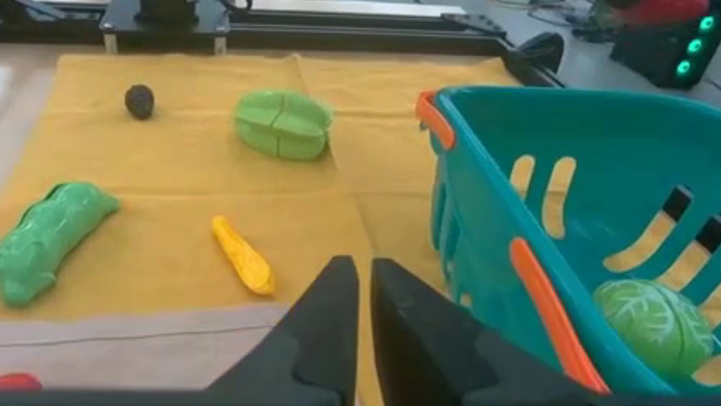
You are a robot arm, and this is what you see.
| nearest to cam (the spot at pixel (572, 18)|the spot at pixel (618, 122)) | the spot at pixel (618, 122) |
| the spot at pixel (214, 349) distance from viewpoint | 9.5 inches |
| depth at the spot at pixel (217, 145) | 15.2 inches |
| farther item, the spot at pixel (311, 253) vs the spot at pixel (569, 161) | the spot at pixel (569, 161) |
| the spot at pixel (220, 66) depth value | 19.5 inches |
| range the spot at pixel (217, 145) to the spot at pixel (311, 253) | 5.2 inches |
